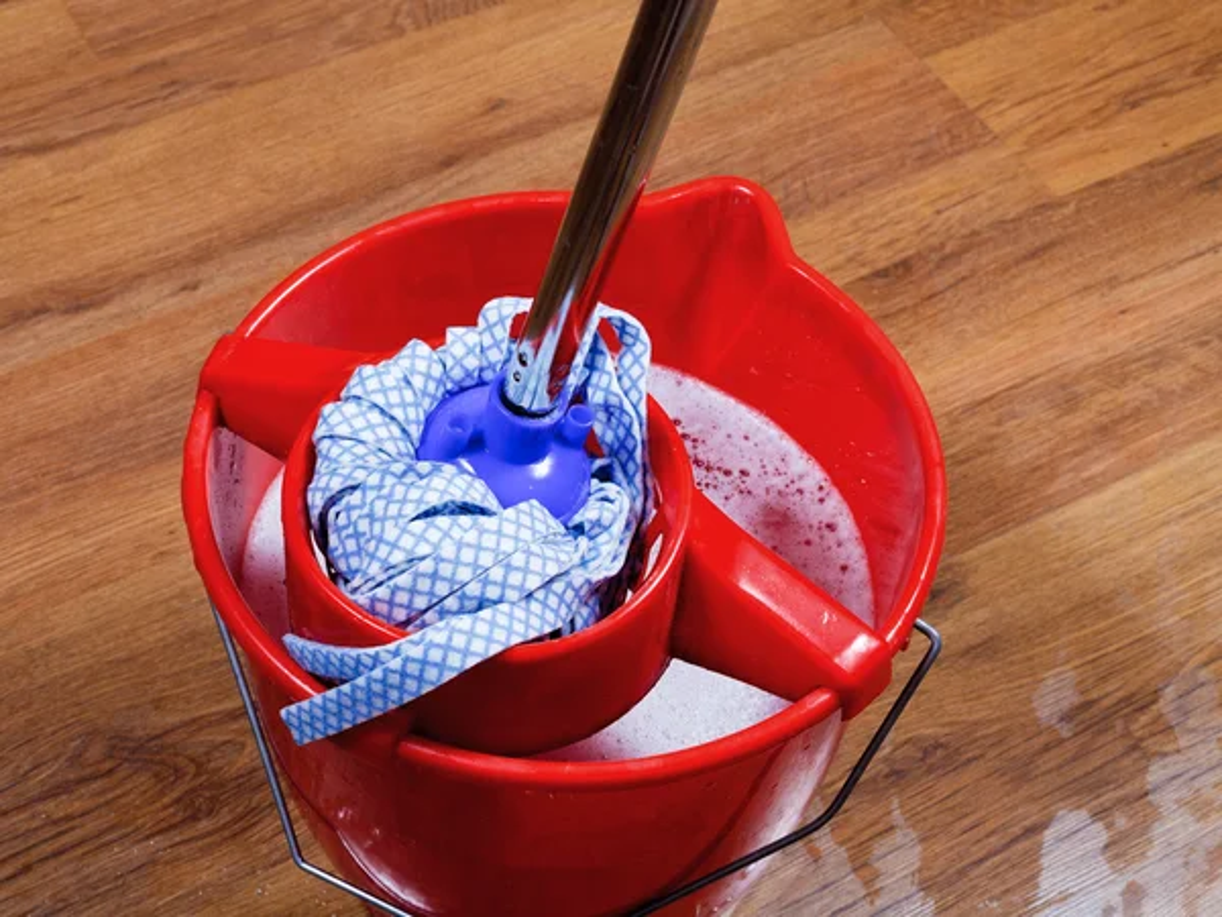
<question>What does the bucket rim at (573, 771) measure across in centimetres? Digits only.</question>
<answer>28.7</answer>
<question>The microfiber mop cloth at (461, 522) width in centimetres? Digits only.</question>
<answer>12.9</answer>
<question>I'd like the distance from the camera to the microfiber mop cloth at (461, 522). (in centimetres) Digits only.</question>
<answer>89.9</answer>
